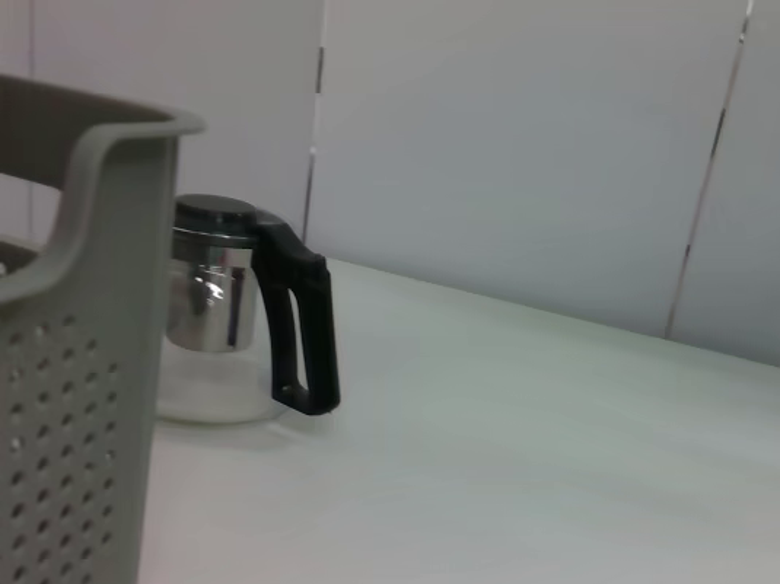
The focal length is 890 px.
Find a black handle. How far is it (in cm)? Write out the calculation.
Pixel: (286, 268)
Opposite edges: (283, 222), (312, 414)
Span in the image = sqrt((312 - 283)**2 + (414 - 222)**2) = 194 px
Physical span ~ 10.9 cm
Depth = focal length * physical span / span in the image = 890 * 10.9 / 194 = 50.0 cm
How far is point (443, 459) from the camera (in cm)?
52.9
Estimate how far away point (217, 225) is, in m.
0.484
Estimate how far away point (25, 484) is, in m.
0.249
